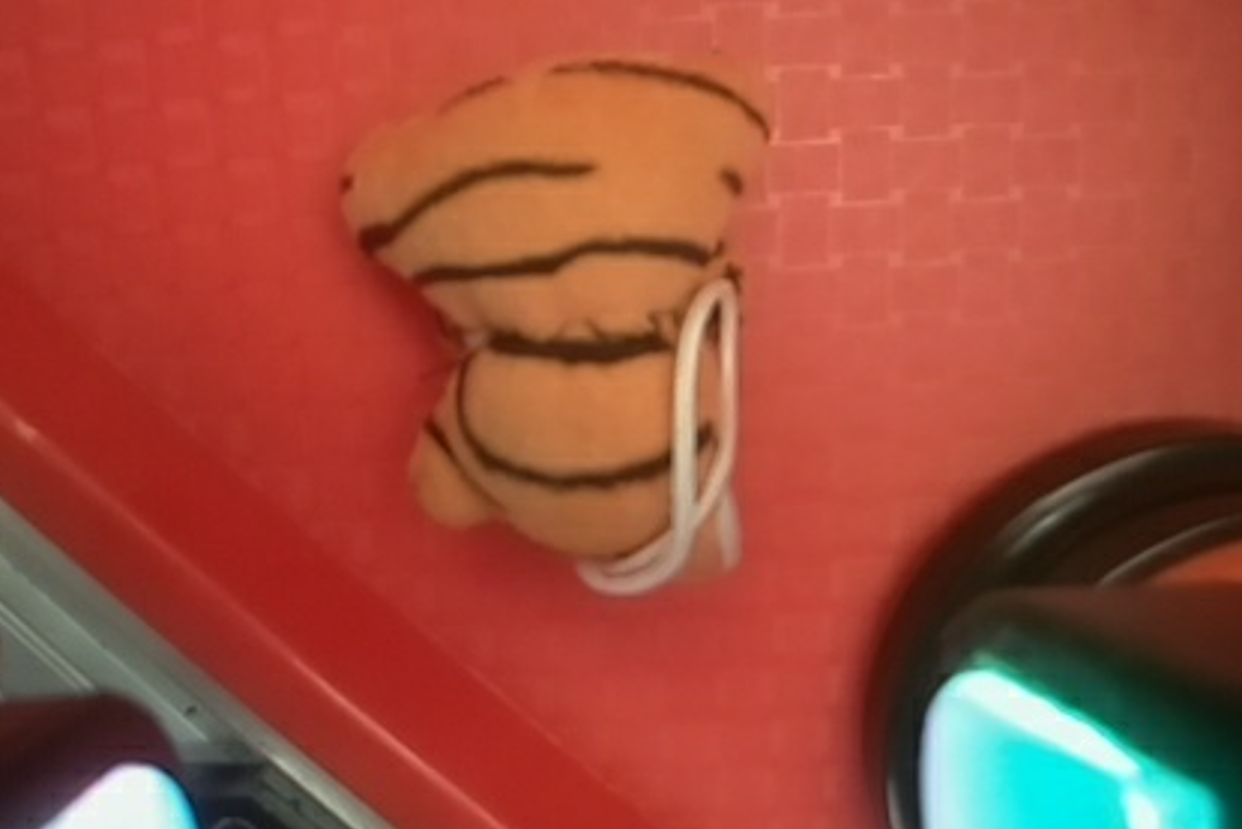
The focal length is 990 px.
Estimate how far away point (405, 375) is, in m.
0.135
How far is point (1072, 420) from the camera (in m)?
0.138
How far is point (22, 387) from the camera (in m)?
0.125
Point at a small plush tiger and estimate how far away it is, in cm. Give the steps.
Location: (555, 207)
Edges: (528, 537), (562, 62)
Apparent size = √((562 - 528)² + (537 - 62)²) = 476 px
Real size ≈ 5.1 cm
Depth = focal length · real size / apparent size = 990 · 5.1 / 476 = 10.6 cm
